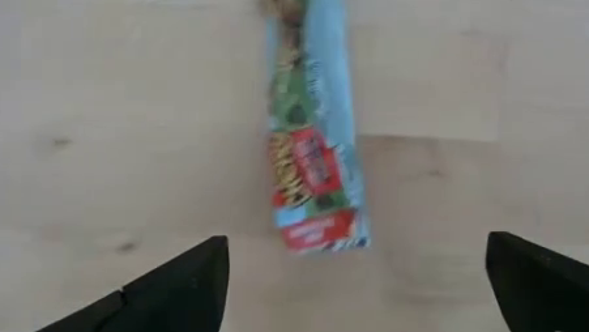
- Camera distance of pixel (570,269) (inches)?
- 3.1 inches
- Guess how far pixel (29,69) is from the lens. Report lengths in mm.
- 175 millimetres
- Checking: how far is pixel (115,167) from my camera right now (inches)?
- 7.1 inches
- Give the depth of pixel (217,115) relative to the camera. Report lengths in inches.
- 7.1 inches
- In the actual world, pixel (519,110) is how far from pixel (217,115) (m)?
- 0.137 metres
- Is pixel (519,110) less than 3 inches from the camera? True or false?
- false
